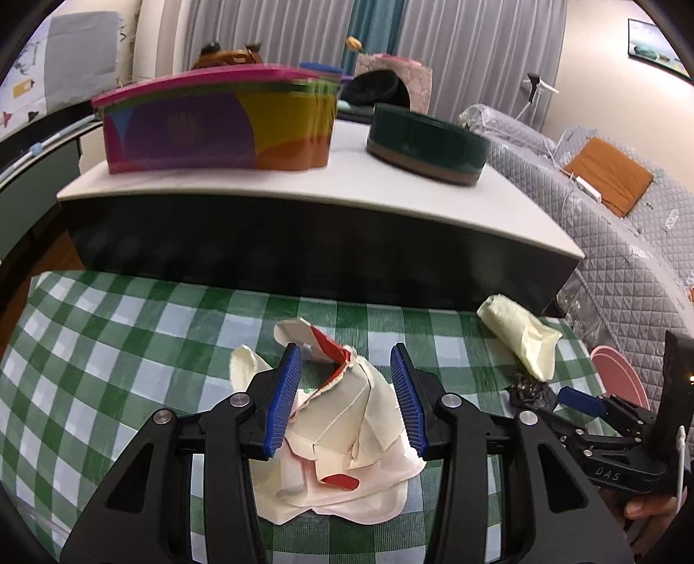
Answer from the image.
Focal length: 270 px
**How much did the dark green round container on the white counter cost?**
I can't tell its price from the photo.

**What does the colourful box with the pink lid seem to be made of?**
It seems to be made of plastic.

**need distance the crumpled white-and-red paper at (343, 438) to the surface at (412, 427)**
Estimated: 7.2 cm.

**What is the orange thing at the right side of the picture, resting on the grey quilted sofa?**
It looks like an orange cushion.

